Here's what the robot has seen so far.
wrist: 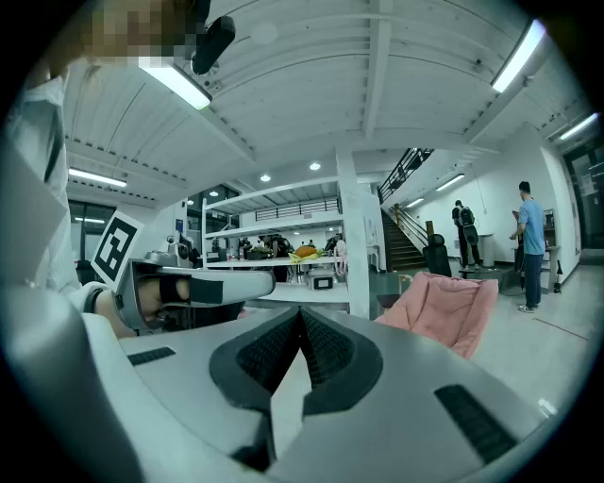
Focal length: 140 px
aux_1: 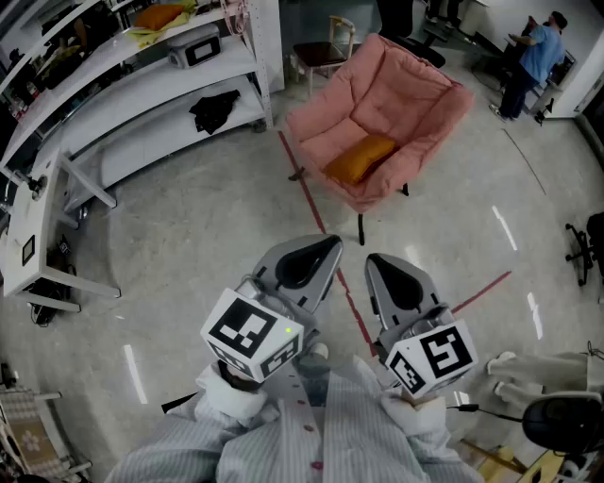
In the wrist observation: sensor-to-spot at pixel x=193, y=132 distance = 1.40m
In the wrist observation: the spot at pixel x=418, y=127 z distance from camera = 1.56m
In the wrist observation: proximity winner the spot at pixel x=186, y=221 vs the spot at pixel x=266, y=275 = The spot at pixel x=266, y=275
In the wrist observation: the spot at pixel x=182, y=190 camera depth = 2.65m
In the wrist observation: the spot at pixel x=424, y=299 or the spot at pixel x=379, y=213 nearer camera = The spot at pixel x=424, y=299
